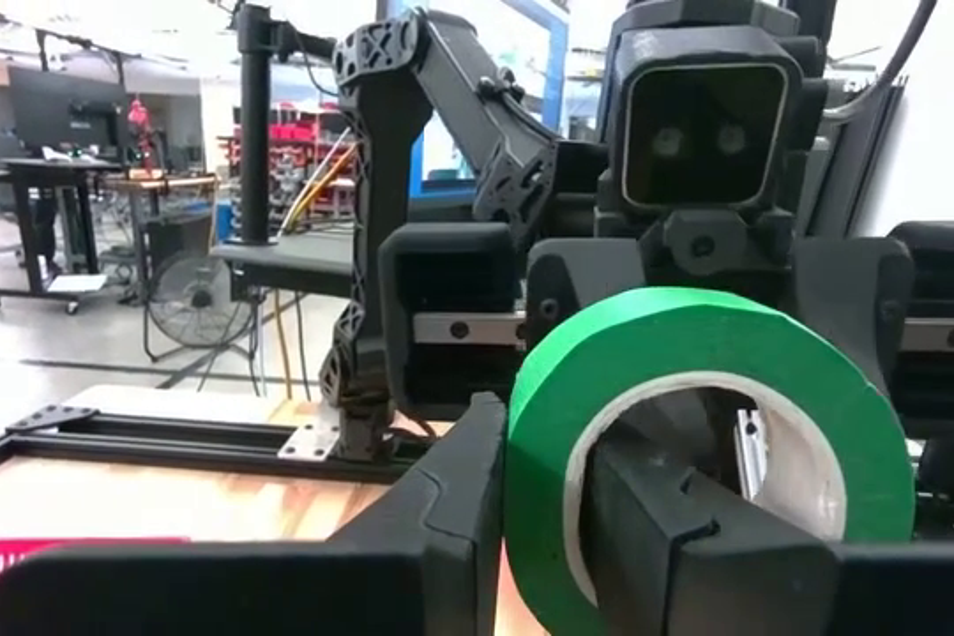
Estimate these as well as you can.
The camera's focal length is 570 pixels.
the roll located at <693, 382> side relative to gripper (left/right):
Right
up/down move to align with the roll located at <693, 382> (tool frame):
1.6 cm up
